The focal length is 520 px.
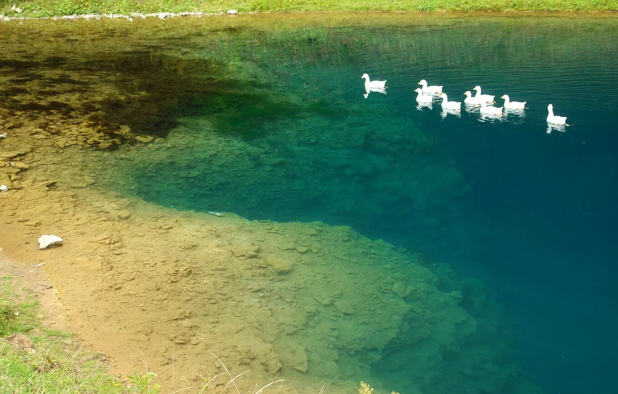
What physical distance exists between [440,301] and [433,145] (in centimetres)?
629

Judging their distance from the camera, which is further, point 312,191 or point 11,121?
point 11,121

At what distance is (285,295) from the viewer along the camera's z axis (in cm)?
746

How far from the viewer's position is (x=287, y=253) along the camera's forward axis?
27.7 feet

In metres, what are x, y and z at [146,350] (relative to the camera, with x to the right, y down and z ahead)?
(-1.91, 1.81, 6.18)

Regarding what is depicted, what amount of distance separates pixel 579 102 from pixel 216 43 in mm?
16748

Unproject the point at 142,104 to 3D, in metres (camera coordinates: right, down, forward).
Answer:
(-5.08, -2.82, 16.10)

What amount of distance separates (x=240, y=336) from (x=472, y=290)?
145 inches

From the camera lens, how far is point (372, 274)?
8.12m

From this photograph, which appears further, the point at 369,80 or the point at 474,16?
the point at 474,16

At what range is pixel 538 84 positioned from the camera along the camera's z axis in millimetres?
16165

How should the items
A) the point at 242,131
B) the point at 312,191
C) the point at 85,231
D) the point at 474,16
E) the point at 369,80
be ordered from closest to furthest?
the point at 85,231
the point at 312,191
the point at 242,131
the point at 369,80
the point at 474,16

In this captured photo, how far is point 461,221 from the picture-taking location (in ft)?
32.4

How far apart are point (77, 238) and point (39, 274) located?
1.09 metres

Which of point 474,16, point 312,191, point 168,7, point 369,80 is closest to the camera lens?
point 312,191

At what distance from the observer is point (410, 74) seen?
18.3 meters

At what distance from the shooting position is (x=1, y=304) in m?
6.22

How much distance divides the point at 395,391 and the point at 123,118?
11.7 meters

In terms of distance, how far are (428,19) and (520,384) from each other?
24509 mm

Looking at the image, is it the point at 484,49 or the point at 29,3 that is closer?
the point at 484,49

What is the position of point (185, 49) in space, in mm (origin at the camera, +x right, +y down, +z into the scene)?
(-5606, -6665, 23821)

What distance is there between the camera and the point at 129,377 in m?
4.21

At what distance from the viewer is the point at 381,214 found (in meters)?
10.2
